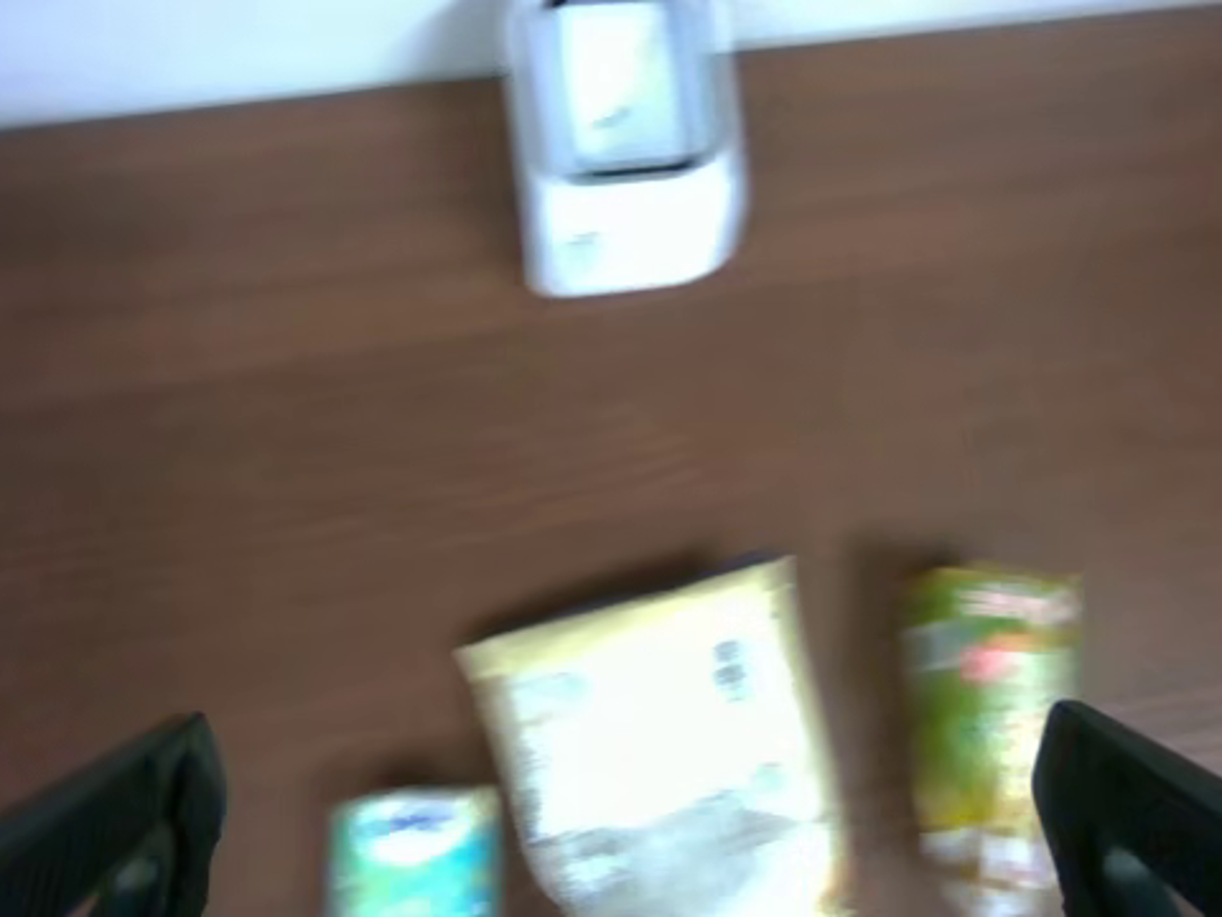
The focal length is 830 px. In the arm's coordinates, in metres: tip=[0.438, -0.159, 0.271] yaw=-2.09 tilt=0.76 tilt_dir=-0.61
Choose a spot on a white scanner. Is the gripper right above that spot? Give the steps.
White scanner: at (625, 105)
Where the gripper would land: (577, 723)
Offset right in the image: about 0.011 m
Offset up in the image: about 0.262 m
Image right, in the arm's axes = (cos(yaw), sin(yaw)) = (cos(-2.09), sin(-2.09)) = (-0.496, -0.868)
Image up, in the arm's axes = (-sin(yaw), cos(yaw)) = (0.868, -0.496)
Move = offset right * image right + offset up * image up = 0.011 * (-0.496, -0.868) + 0.262 * (0.868, -0.496) = (0.222, -0.140) m
Target = tip + move = (0.438, -0.159) + (0.222, -0.140) = (0.660, -0.299) m
Length of the move = sqrt(0.222^2 + (-0.140)^2) = 0.262 m
Lined up (within 0.02 m)? 0.262 >= 0.02, so no
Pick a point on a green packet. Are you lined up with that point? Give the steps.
Green packet: at (994, 620)
Where the gripper would land: (577, 723)
Offset right in the image: about 0.175 m
Offset up in the image: about 0.043 m
Image right, in the arm's axes = (cos(yaw), sin(yaw)) = (cos(-2.09), sin(-2.09)) = (-0.496, -0.868)
Image up, in the arm's axes = (-sin(yaw), cos(yaw)) = (0.868, -0.496)
Move = offset right * image right + offset up * image up = 0.175 * (-0.496, -0.868) + 0.043 * (0.868, -0.496) = (-0.049, -0.173) m
Target = tip + move = (0.438, -0.159) + (-0.049, -0.173) = (0.389, -0.332) m
Length of the move = sqrt((-0.049)^2 + (-0.173)^2) = 0.180 m
Lined up (within 0.02 m)? 0.180 >= 0.02, so no
